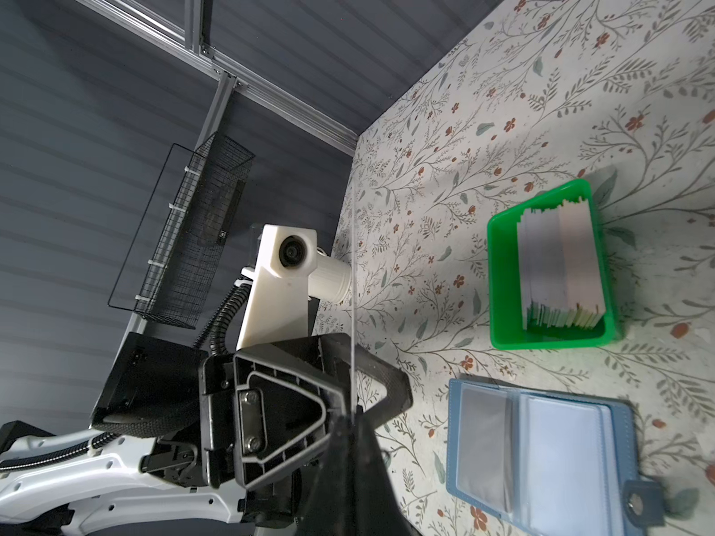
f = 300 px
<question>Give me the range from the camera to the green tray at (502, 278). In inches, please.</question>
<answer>Maybe 11.9 in.</answer>
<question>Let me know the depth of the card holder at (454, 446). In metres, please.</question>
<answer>Maybe 0.317 m.</answer>
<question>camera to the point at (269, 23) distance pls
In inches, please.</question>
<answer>That's 24.8 in.</answer>
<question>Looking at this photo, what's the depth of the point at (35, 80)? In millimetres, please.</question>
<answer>592 mm from the camera.</answer>
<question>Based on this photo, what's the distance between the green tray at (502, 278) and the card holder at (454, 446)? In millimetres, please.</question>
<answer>It comes to 171 mm.</answer>
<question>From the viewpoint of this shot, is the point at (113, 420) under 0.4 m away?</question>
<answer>Yep</answer>
